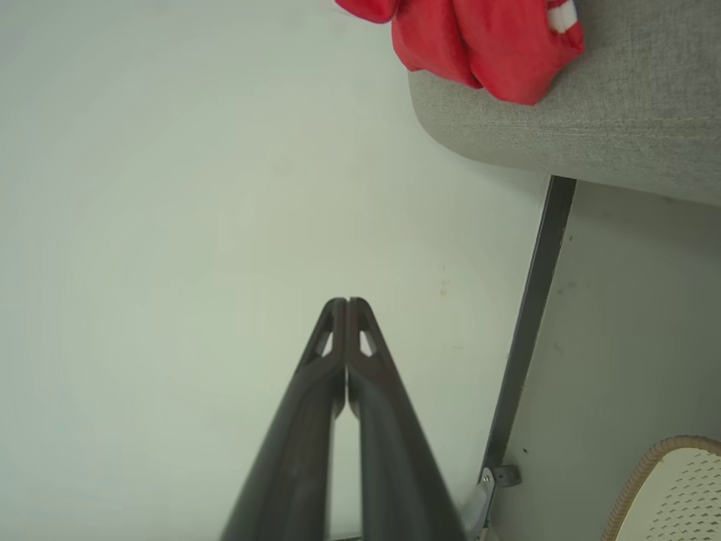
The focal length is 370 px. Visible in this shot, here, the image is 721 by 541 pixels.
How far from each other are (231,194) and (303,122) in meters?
0.142

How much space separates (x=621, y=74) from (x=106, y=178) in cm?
55.9

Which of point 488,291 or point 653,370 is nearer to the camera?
point 653,370

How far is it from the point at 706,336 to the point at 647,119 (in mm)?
415

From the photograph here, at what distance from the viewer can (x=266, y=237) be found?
1.850ft

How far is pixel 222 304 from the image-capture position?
59.3 cm

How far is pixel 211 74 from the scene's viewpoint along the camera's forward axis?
47.3 centimetres

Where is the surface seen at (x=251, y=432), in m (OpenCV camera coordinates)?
(-0.215, 0.317, 0.700)

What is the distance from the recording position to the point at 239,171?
52.2 centimetres

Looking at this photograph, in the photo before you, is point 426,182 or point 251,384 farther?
point 251,384

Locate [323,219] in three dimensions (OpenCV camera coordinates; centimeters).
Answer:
(-5.6, -7.8, 56.8)

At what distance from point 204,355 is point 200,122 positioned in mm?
363

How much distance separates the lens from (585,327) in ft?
1.998

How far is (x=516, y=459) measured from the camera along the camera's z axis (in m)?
0.794

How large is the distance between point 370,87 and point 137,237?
0.385 m

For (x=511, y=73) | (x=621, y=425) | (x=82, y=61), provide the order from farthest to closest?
(x=621, y=425) > (x=82, y=61) > (x=511, y=73)

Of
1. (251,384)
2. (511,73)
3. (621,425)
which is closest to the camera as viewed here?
(511,73)

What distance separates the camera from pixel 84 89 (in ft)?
1.479

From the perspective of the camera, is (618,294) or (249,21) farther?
(618,294)

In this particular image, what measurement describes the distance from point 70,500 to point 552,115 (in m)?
0.979

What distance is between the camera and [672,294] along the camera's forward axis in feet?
1.515

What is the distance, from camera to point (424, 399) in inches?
29.17

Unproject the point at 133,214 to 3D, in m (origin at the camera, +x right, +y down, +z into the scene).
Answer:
(-0.315, -0.078, 0.516)
